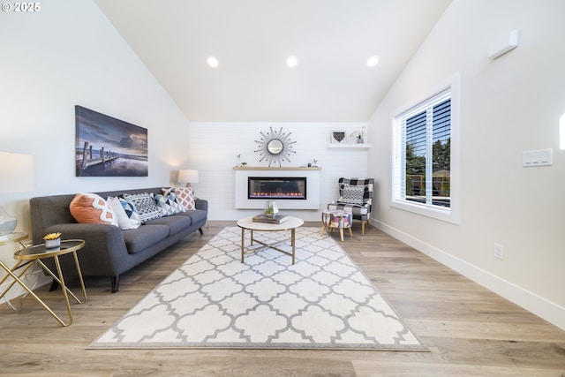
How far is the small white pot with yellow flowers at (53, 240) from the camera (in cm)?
152.6
